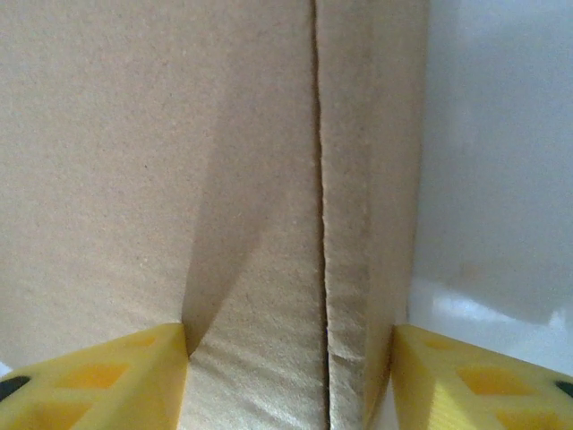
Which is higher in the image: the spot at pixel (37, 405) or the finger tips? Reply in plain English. In the image, the finger tips appear higher than the spot at pixel (37, 405).
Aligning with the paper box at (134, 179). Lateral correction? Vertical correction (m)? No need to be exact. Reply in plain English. That's 0.04 m left and 0.04 m up.
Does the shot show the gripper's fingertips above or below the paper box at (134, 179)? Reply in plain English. The gripper's fingertips appear below the paper box at (134, 179) in the shot.
